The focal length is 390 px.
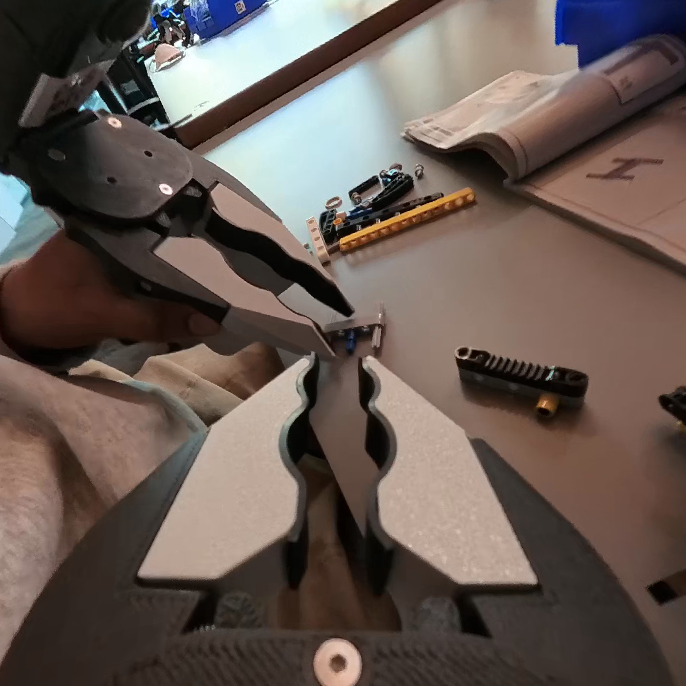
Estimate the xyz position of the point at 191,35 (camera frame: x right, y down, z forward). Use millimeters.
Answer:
(-675, -1325, 1942)

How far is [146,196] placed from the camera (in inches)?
7.52

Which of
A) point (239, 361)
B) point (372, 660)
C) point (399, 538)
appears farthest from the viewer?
point (239, 361)

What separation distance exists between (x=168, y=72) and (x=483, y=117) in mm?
1429

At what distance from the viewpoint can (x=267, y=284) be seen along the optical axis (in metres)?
0.25

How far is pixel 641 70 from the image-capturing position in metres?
0.28

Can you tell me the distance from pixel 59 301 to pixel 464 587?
0.24 metres

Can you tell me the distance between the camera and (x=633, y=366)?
6.64 inches

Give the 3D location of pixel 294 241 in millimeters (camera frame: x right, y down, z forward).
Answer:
(-28, -55, 235)

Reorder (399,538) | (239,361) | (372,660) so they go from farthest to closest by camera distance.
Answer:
(239,361)
(399,538)
(372,660)

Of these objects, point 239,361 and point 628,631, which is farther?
point 239,361

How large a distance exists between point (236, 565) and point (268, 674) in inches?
0.76

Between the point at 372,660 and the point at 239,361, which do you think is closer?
the point at 372,660

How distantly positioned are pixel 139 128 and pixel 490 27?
53.9 cm

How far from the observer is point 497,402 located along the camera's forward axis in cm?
17.9

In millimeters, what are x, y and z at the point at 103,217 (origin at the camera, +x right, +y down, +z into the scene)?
(-103, -51, 177)

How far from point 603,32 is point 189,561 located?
1.417ft

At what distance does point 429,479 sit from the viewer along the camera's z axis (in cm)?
7.9

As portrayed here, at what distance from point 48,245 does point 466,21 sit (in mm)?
656

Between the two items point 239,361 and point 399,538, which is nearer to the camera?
point 399,538

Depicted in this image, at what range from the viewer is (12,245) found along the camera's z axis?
4.18m

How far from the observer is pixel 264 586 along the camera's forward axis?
64 millimetres

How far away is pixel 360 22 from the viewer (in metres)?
0.76
